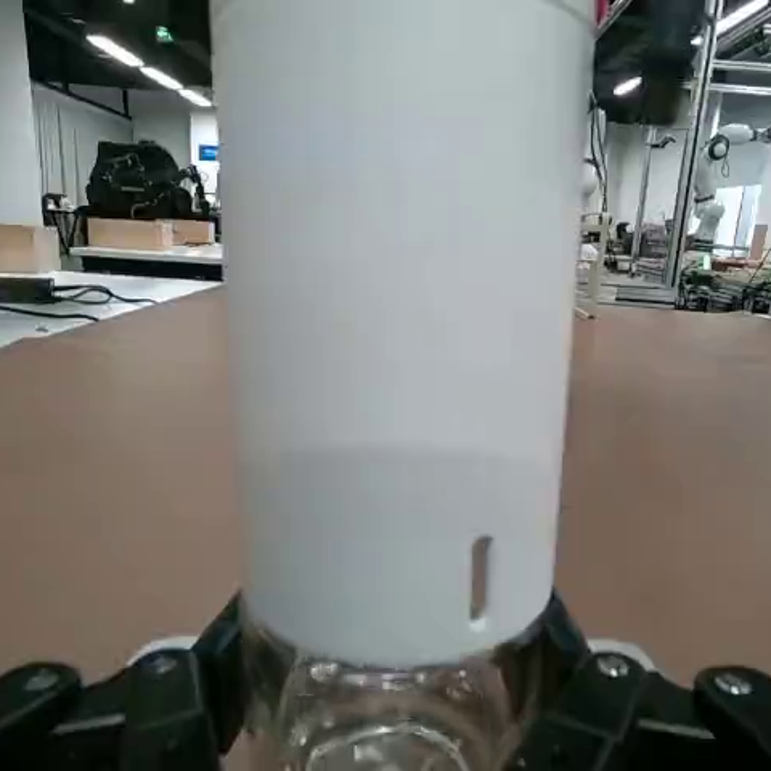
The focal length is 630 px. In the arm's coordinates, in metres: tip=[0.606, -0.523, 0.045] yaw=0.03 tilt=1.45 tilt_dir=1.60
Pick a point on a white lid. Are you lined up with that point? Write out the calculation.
White lid: pixel (403, 355)
Where the gripper would land if lowered straight down: (396, 757)
Error right in the image ≈ 0.001 m
Error up in the image ≈ -0.056 m (measured parallel to the ground, though from here the point appears above the landing spot)
Image right, in the arm's axes = (cos(yaw), sin(yaw)) = (cos(0.03), sin(0.03)) = (1.000, 0.030)
Image up, in the arm's axes = (-sin(yaw), cos(yaw)) = (-0.030, 1.000)
Move = error right * image right + error up * image up = 0.001 * (1.000, 0.030) + (-0.056) * (-0.030, 1.000) = (0.003, -0.056) m
Goal = tip + move = (0.606, -0.523) + (0.003, -0.056) = (0.609, -0.579) m
Distance to move = sqrt(0.003^2 + (-0.056)^2) = 0.056 m
Lined up (within 0.02 m)? 0.056 >= 0.02, so no
